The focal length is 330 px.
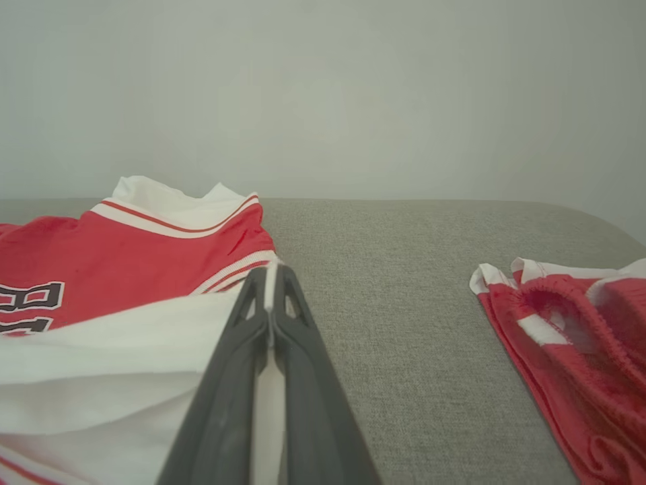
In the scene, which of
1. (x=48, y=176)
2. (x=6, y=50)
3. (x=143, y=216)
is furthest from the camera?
(x=48, y=176)

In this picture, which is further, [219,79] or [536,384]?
[219,79]

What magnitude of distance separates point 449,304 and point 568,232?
19.9 centimetres

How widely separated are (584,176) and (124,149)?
2.267 ft

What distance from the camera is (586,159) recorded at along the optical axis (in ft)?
1.69

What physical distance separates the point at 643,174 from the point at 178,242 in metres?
0.66

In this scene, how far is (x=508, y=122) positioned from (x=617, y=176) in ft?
0.65

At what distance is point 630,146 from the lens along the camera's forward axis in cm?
50.7

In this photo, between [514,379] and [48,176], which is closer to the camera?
[514,379]

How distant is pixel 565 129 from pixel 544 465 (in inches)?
19.55

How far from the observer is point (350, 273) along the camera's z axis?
0.23 m

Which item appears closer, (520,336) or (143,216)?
(520,336)

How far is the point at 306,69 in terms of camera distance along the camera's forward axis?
0.45 m

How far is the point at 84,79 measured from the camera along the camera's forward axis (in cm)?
43.3

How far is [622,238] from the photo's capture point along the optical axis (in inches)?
13.47

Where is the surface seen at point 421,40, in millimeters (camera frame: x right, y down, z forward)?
(120, -249, 436)

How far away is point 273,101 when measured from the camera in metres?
0.46

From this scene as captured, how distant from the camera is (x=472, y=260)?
0.26 metres

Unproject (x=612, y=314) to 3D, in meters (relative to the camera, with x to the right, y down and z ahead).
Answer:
(0.148, 0.037, 0.178)

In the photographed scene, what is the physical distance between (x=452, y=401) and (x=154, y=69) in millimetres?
506

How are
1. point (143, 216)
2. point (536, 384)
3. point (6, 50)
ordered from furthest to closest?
point (6, 50) > point (143, 216) > point (536, 384)

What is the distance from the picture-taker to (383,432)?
0.14 m

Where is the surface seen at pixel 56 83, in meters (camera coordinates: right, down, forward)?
(-0.378, -0.229, 0.432)
